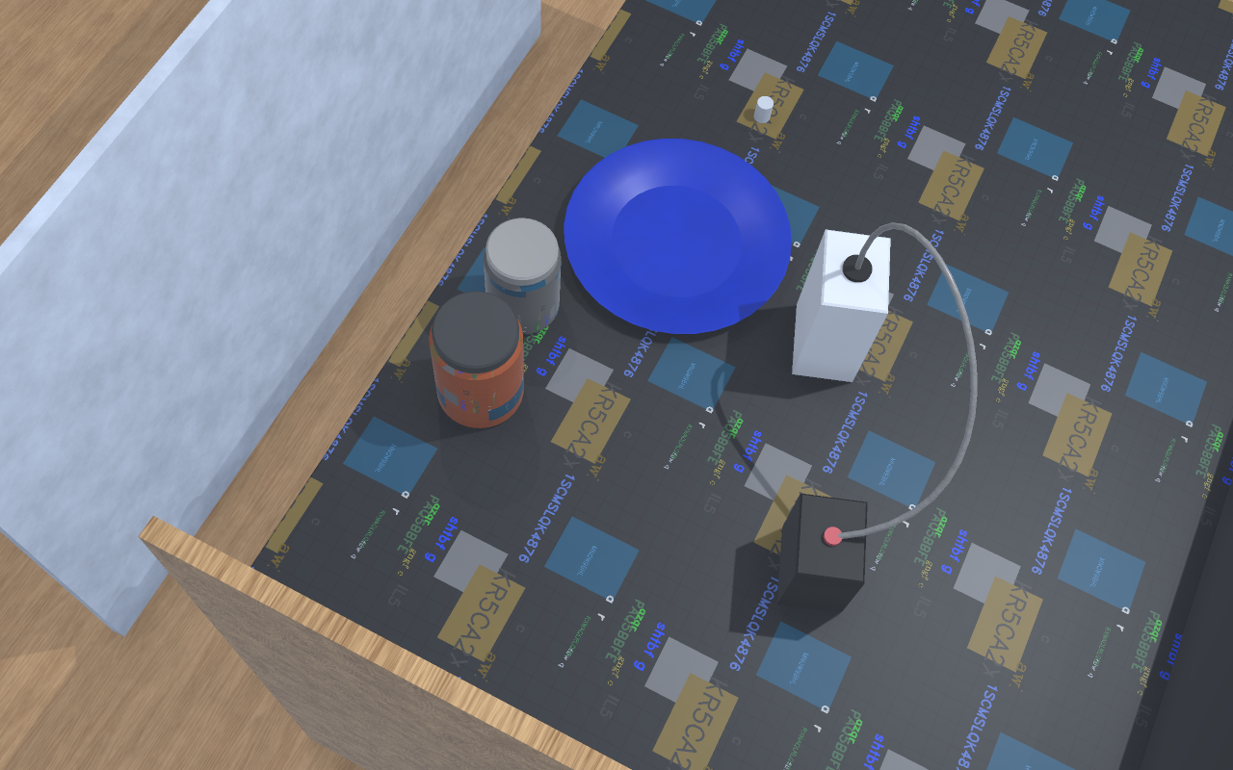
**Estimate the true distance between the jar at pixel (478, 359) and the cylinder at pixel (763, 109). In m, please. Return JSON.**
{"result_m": 0.51}

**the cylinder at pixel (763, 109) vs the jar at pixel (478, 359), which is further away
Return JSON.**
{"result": "cylinder"}

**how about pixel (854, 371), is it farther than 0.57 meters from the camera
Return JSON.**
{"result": true}

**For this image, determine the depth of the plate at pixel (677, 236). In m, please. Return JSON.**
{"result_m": 1.46}

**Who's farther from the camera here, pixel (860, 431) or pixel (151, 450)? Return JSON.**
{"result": "pixel (151, 450)"}

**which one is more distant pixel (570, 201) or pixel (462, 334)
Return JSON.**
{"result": "pixel (570, 201)"}

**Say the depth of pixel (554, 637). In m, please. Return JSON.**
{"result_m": 1.26}

